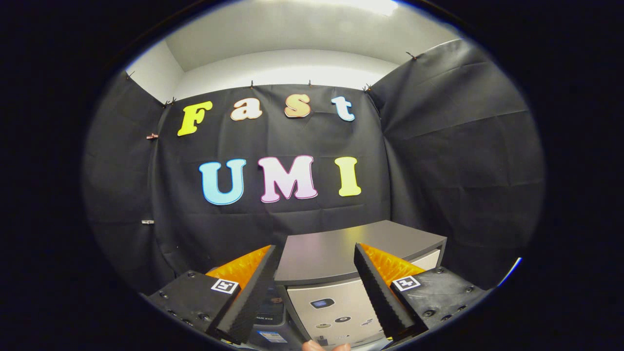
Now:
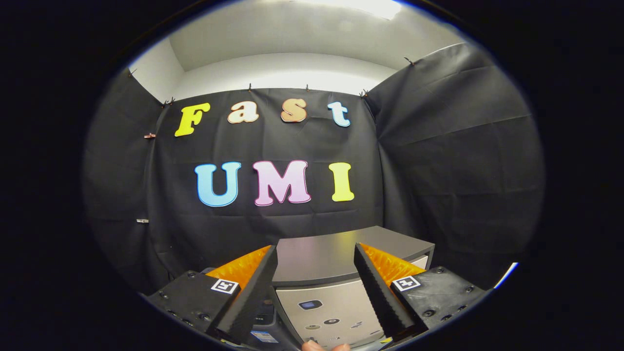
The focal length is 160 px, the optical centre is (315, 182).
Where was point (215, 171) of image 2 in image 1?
[220, 169]
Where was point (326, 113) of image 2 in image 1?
[330, 108]
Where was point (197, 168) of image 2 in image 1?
[201, 167]
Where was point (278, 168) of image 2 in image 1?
[284, 164]
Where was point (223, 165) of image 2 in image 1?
[228, 163]
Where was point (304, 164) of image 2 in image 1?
[310, 159]
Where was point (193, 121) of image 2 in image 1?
[195, 120]
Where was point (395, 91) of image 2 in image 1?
[398, 85]
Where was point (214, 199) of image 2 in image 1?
[220, 197]
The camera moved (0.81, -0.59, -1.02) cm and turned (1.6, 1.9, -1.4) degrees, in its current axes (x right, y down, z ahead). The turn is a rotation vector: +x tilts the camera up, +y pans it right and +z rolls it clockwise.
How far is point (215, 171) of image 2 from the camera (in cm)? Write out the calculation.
Match in image 1: (220, 169)
Lens distortion: too large to triangulate
Depth by eye: about 89.1 cm
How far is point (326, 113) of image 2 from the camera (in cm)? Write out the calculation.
Match in image 1: (330, 108)
Lens distortion: too large to triangulate
Depth by eye: about 118.8 cm
